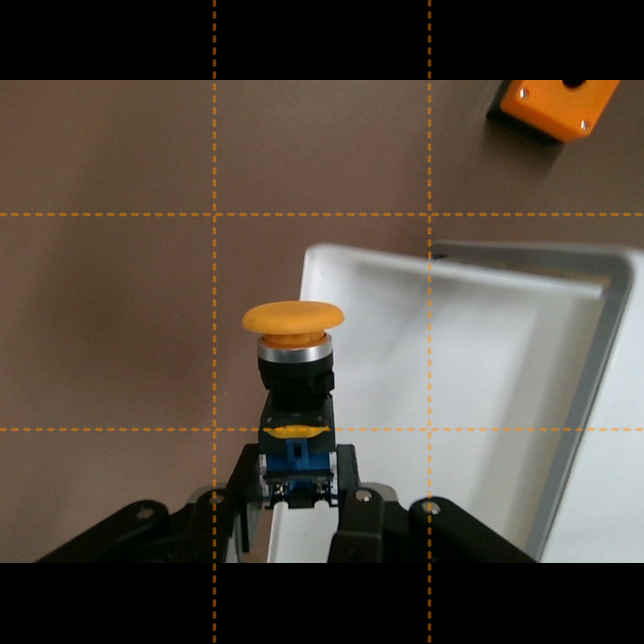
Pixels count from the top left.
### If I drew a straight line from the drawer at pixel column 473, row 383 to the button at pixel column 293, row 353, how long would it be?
The distance separating the drawer at pixel column 473, row 383 and the button at pixel column 293, row 353 is roughly 13.3 cm.

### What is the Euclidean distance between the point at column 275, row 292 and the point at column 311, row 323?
The segment joining the point at column 275, row 292 and the point at column 311, row 323 has a length of 31.8 cm.

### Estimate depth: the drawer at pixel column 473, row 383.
The distance from the camera to the drawer at pixel column 473, row 383 is 22.4 cm.

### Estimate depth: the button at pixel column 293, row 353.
The distance between the lens and the button at pixel column 293, row 353 is 13.7 cm.

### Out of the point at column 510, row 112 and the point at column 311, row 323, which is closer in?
Out of the point at column 510, row 112 and the point at column 311, row 323, closest to the camera is the point at column 311, row 323.

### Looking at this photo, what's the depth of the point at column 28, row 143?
The distance from the camera to the point at column 28, row 143 is 40.0 cm.

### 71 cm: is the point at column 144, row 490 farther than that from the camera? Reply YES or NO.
NO

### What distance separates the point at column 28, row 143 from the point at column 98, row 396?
The real-world distance between the point at column 28, row 143 and the point at column 98, row 396 is approximately 28.9 cm.

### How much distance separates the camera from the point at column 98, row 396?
In camera coordinates, the point at column 98, row 396 has a depth of 47.7 cm.

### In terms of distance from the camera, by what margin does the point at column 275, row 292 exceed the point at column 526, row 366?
Depth-wise, the point at column 275, row 292 exceeds the point at column 526, row 366 by 23.7 cm.

